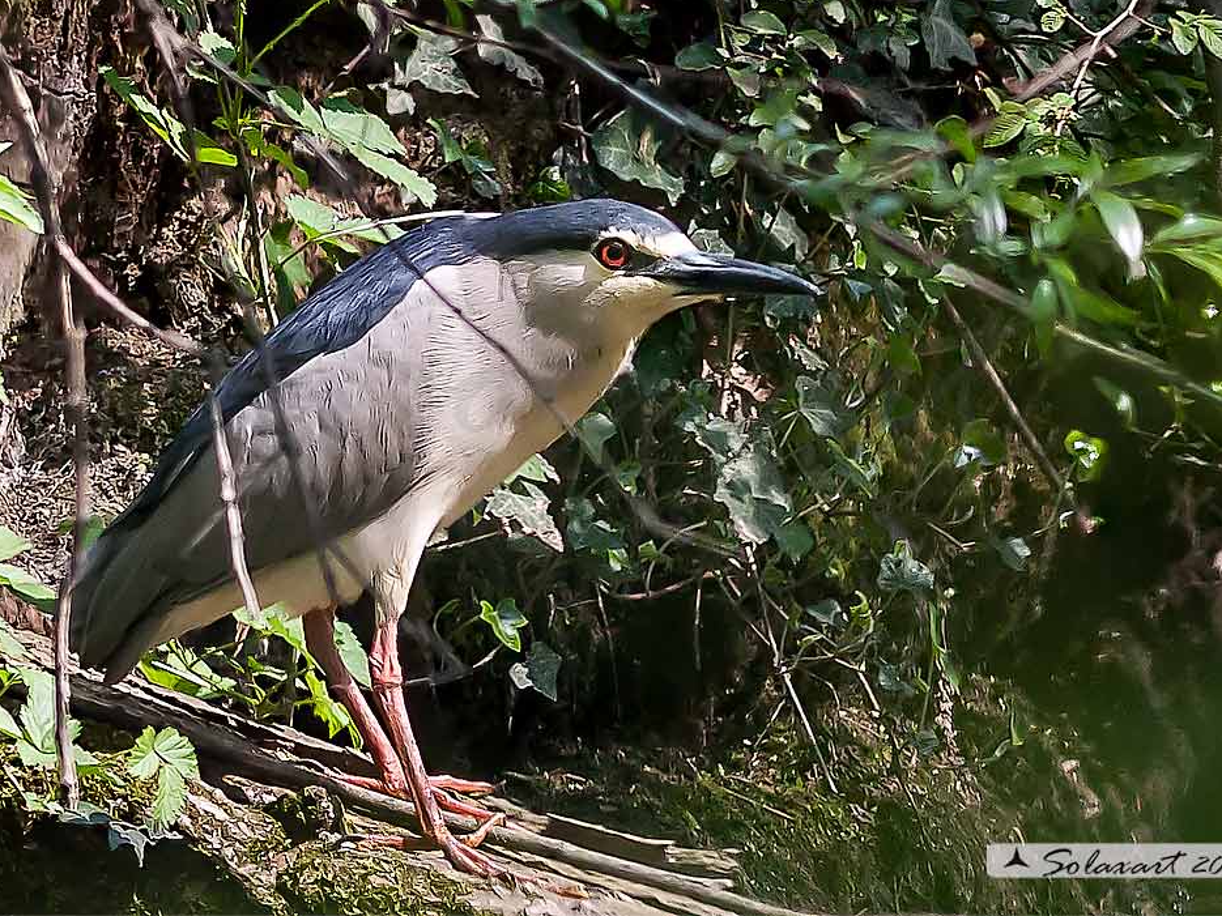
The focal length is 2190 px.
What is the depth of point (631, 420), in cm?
133.0
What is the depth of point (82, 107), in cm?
127.4
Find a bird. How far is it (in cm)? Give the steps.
Pixel: (395, 441)
Edge pixels: (105, 677), (648, 211)
Size in the image = sqrt((648 - 105)^2 + (677 - 211)^2) = 716 px
Physical size ≈ 37.0 cm
Depth = focal length * physical size / size in the image = 2190 * 37.0 / 716 = 113.2 cm
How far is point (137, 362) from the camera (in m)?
1.307
